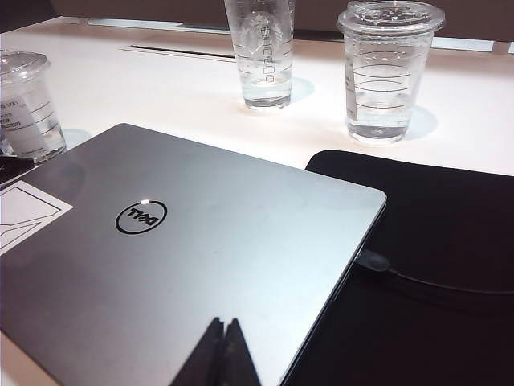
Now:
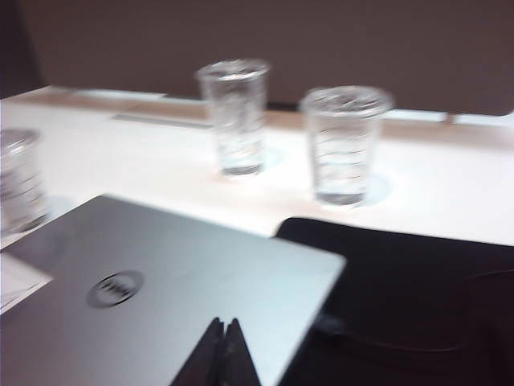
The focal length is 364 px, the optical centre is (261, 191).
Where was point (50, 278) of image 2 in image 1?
[69, 207]
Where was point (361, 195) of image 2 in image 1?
[403, 129]
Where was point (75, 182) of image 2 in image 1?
[92, 112]
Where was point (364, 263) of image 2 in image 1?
[406, 199]
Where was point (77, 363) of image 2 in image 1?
[102, 291]
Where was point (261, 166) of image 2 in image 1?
[289, 97]
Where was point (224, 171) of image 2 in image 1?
[248, 103]
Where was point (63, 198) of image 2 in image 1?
[80, 132]
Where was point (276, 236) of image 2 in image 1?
[308, 170]
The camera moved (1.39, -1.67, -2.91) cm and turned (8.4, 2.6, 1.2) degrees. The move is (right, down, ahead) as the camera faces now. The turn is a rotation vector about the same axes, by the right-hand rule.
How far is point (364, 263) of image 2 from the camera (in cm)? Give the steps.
Match in image 1: (406, 199)
Lens distortion: small
With the camera's turn undone = (406, 199) rotated by (-8.4, -2.6, -1.2) degrees = (390, 249)
Parallax in x = 390 - 364 = 26 px
Pixels from centre = 390 - 261 = 129 px
Depth = (focal length * move right - pixels from centre * move ahead) / parallax = (364 * 1.39 - 129 * (-2.91)) / 26 = (505.96 - (-375.39)) / 26 = 881.35 / 26 = 33.9 cm
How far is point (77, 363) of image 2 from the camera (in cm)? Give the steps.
Match in image 1: (102, 291)
Lens distortion: small
With the camera's turn undone = (102, 291) rotated by (-8.4, -2.6, -1.2) degrees = (75, 358)
Parallax in y = 358 - 363 = -5 px, too small to triangulate
Depth: about 25.0 cm
